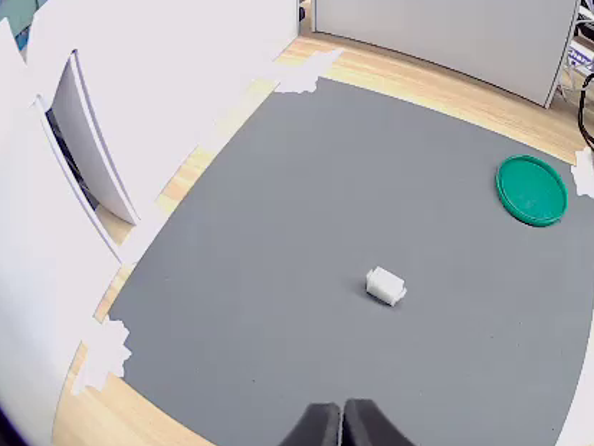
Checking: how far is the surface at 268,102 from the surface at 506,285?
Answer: approx. 12.1 in
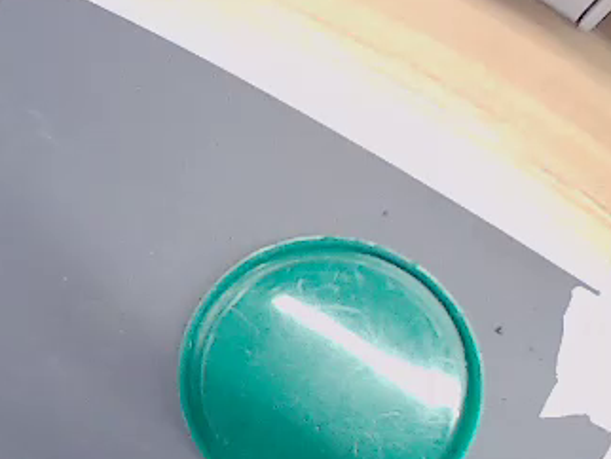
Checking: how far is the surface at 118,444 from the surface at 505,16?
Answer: approx. 7.9 in
